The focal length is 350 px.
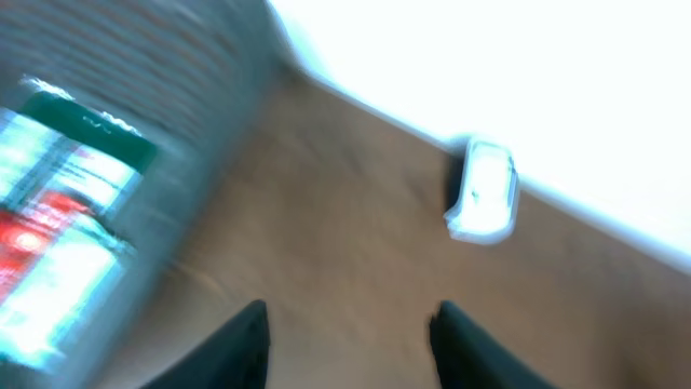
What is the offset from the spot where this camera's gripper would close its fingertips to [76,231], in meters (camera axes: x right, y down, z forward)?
(-0.273, 0.003, 0.254)

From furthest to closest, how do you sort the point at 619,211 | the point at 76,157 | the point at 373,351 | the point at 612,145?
the point at 619,211 → the point at 612,145 → the point at 373,351 → the point at 76,157

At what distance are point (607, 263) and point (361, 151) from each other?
533mm

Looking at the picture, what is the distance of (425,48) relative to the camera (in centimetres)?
46.2

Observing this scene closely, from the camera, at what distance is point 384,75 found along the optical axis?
0.53 meters

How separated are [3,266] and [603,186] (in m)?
0.81

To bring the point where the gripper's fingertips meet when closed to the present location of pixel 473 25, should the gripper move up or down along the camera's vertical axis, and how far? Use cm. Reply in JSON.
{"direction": "up", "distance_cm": 23.6}

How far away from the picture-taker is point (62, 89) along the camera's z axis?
0.40 metres

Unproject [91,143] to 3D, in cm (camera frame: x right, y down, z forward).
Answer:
(-28.8, -5.8, 38.9)

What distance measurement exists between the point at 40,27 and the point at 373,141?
16.64 inches

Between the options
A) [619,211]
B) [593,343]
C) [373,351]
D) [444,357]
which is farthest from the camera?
[619,211]

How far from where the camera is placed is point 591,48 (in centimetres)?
39.7

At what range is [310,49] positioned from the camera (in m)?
0.52

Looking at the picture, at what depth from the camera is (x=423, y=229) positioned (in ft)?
1.82

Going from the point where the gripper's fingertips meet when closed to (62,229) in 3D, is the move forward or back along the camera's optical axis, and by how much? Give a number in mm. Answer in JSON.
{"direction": "forward", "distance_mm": 247}

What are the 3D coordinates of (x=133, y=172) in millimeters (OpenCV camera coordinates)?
(-245, -26, 397)

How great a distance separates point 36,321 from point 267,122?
344 mm

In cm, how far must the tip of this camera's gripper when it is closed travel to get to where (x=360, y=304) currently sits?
40.4

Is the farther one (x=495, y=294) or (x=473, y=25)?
(x=495, y=294)

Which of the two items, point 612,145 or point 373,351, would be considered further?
point 612,145

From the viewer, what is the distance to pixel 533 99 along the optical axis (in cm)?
48.3

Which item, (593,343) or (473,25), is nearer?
(473,25)

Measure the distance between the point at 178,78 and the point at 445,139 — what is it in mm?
424

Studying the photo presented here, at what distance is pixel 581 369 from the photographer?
573mm

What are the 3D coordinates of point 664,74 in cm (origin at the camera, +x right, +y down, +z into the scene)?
(36.4, -13.9, 40.0)

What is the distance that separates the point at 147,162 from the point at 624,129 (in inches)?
24.59

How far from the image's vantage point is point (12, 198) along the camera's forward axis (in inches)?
13.57
